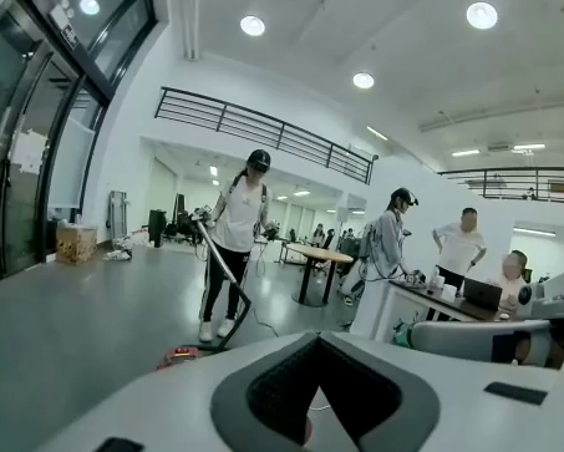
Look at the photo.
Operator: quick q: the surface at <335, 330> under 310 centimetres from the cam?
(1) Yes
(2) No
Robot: 1
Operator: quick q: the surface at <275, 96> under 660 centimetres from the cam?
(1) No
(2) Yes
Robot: 2
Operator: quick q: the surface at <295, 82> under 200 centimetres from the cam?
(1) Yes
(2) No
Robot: 2
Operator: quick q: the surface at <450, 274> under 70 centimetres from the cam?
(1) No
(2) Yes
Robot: 1
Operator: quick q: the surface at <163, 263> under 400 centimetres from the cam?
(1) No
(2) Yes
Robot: 2
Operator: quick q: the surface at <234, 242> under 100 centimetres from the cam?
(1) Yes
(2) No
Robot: 2
